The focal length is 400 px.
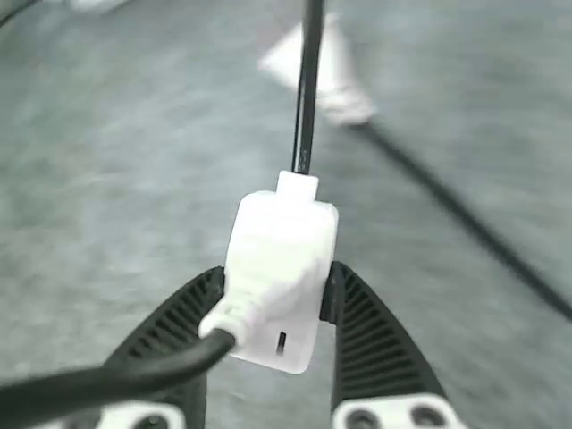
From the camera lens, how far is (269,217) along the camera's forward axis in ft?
0.40

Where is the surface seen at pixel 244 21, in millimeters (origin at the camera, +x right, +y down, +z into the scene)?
(-15, -75, 163)

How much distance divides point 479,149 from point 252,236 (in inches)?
4.23

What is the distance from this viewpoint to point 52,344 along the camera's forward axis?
0.17 m

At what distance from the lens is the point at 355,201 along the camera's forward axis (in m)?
0.17

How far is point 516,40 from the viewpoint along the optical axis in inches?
6.57

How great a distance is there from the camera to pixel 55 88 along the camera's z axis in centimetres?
16.2

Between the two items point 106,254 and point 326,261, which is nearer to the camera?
point 326,261

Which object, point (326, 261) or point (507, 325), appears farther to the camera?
point (507, 325)

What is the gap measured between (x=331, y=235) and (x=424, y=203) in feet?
0.21

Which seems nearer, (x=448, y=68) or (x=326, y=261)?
(x=326, y=261)

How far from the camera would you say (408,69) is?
166mm

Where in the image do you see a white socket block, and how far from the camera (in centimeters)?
(281, 228), 12.1 centimeters

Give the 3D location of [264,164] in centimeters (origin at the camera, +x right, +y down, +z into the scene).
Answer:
(-0.7, -1.9, 16.6)

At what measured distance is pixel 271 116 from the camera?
165mm

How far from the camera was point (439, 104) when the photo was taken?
0.17 meters

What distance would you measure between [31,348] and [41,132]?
0.09 metres

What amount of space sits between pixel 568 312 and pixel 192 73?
0.19 meters
